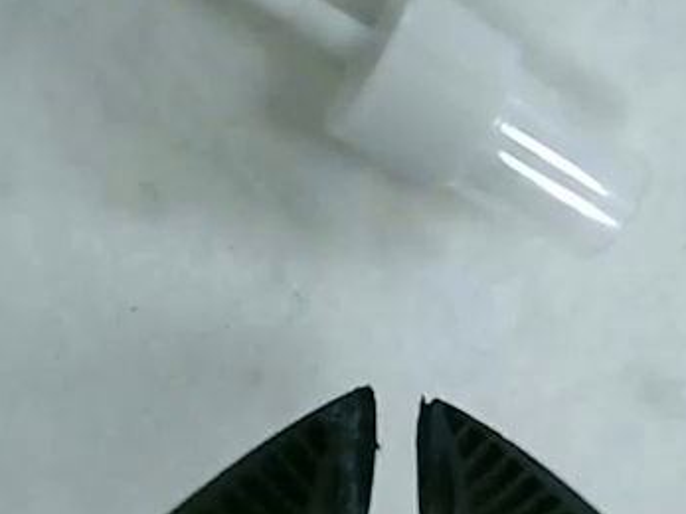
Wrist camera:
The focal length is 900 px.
the spot at column 84, row 457 depth (from camera) (inches) = 7
the spot at column 99, row 433 depth estimate (inches) = 7
the spot at column 38, row 455 distance from lens (inches) = 7
